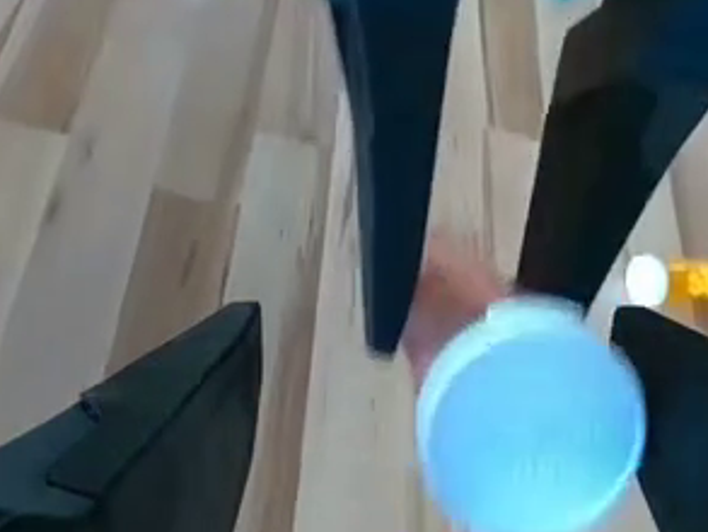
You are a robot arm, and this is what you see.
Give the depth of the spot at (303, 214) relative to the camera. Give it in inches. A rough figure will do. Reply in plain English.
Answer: The camera is separated from the spot at (303, 214) by 16 inches.
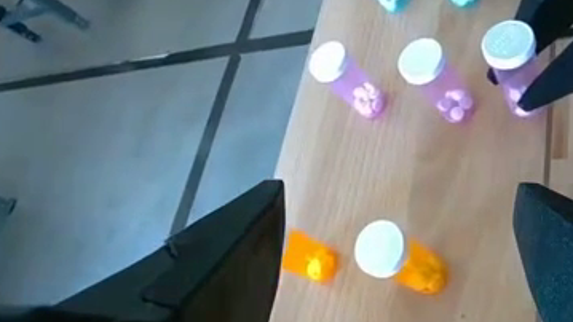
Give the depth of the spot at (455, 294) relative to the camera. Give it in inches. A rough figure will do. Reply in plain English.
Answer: The camera is separated from the spot at (455, 294) by 11 inches.
